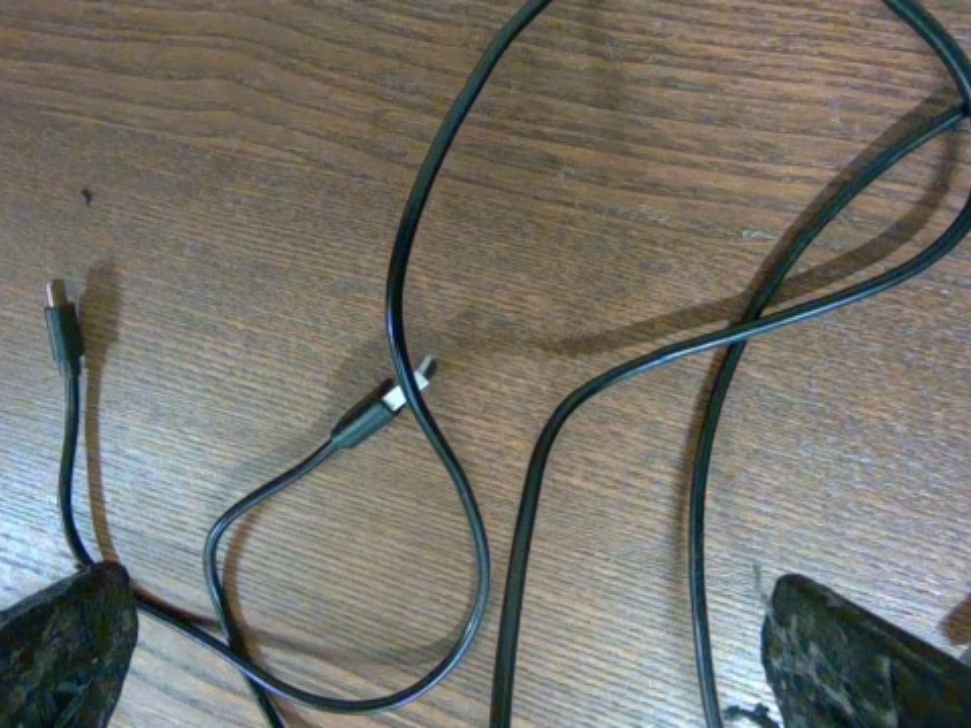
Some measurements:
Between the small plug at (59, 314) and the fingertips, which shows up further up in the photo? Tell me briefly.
The small plug at (59, 314) is further up in the photo.
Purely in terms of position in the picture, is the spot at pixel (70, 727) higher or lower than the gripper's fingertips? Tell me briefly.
The spot at pixel (70, 727) is lower in the picture.
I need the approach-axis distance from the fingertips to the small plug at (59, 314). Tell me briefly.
The approach depth from the fingertips to the small plug at (59, 314) is about 10.4cm.
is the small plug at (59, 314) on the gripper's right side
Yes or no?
no
